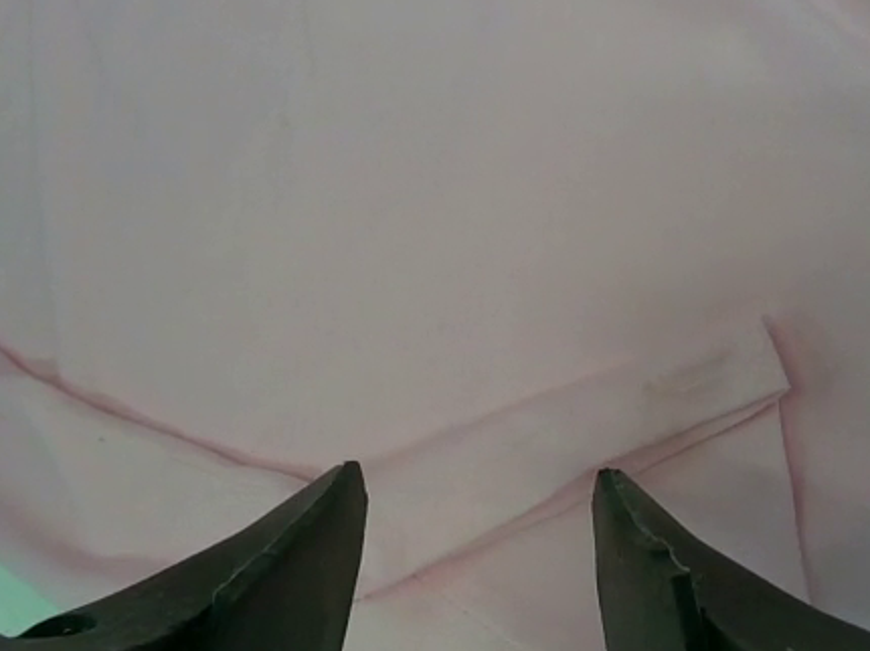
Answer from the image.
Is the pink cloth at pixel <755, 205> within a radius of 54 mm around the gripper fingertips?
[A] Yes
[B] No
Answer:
[B]
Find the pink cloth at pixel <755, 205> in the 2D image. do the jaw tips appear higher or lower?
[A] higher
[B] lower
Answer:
[B]
